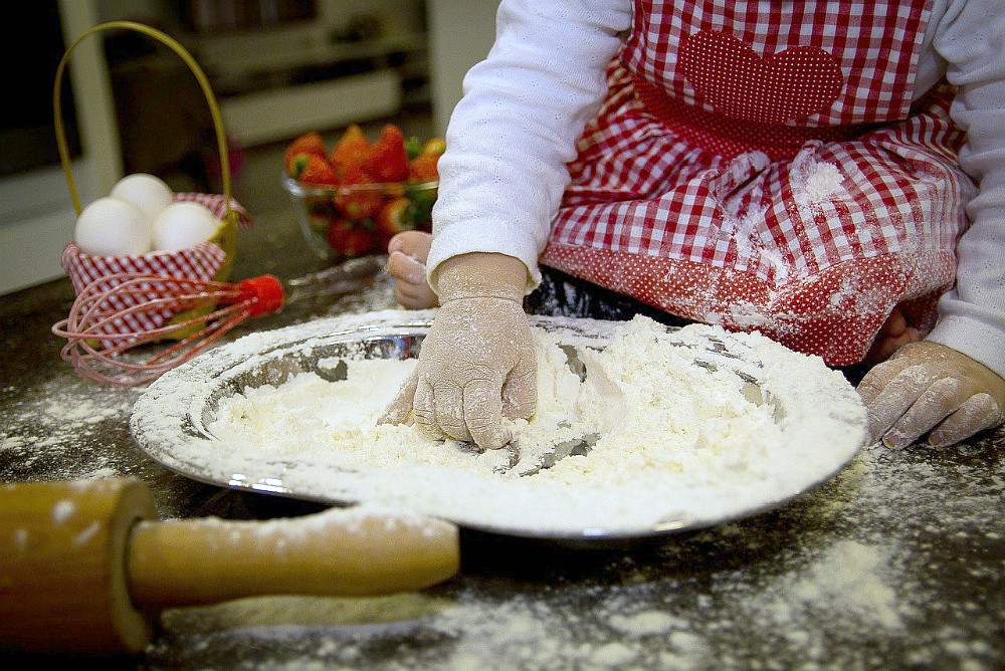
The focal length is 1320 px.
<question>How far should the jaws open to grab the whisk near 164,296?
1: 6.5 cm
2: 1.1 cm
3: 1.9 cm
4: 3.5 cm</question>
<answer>1</answer>
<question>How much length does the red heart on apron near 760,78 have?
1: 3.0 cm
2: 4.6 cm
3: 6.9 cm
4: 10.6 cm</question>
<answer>4</answer>
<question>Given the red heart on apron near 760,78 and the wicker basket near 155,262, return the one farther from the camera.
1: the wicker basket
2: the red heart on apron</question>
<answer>1</answer>
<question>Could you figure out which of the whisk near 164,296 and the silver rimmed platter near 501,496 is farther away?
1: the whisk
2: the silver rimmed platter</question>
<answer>1</answer>
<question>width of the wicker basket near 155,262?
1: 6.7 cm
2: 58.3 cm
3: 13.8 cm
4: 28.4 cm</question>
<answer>3</answer>
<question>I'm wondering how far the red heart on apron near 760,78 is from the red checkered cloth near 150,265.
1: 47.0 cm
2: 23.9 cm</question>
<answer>1</answer>
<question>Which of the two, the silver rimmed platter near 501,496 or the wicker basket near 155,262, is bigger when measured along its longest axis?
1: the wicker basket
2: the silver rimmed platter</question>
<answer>2</answer>
